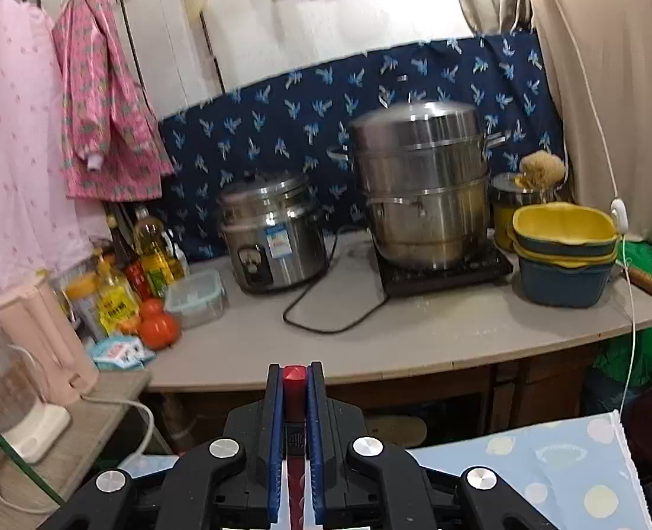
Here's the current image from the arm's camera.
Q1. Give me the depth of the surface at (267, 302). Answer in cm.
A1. 85.9 cm

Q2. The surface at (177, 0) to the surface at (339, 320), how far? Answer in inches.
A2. 45.1 in

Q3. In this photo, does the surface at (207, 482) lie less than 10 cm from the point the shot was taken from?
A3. yes

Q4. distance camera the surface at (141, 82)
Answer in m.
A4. 1.040 m

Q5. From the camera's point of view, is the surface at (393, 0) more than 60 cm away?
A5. yes

